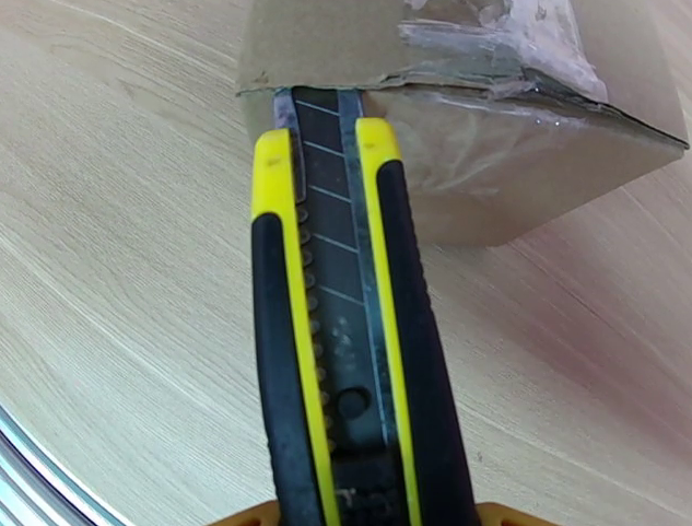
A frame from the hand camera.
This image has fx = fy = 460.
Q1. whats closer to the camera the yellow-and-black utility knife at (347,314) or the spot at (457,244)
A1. the yellow-and-black utility knife at (347,314)

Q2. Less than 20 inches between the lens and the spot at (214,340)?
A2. yes

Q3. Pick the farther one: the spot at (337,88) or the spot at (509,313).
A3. the spot at (509,313)

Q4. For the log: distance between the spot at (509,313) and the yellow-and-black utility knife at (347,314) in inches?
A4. roughly 8.5 inches

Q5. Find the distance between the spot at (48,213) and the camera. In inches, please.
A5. roughly 10.3 inches

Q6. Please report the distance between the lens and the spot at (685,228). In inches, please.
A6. roughly 11.2 inches

